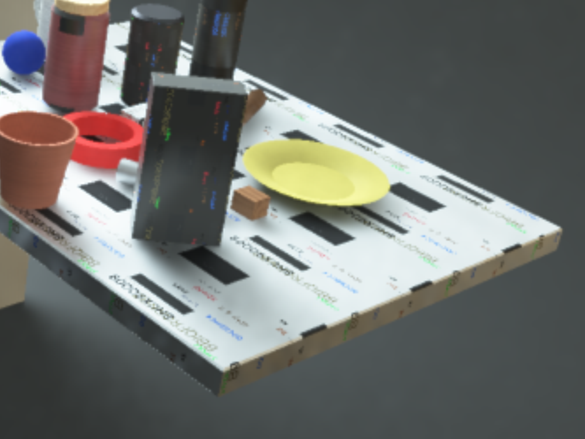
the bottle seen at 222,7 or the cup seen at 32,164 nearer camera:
the cup
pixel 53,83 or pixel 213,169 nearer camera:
pixel 213,169
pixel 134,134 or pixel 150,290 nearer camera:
pixel 150,290
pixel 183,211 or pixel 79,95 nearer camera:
pixel 183,211
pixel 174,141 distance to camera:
1.17 metres
